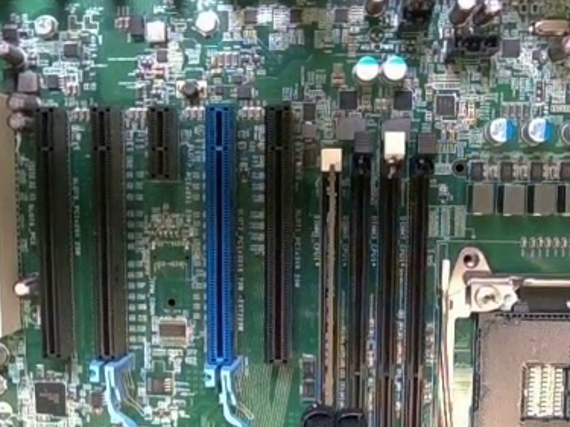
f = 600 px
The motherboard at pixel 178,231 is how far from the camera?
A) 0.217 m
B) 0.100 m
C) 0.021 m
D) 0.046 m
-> A
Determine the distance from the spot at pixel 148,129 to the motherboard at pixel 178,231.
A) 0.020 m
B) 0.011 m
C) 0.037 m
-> C
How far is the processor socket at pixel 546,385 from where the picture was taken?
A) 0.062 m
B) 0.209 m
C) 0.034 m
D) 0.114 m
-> B
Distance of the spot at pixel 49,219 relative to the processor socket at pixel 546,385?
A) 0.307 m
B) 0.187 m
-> B
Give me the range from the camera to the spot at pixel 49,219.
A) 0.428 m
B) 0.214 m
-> B
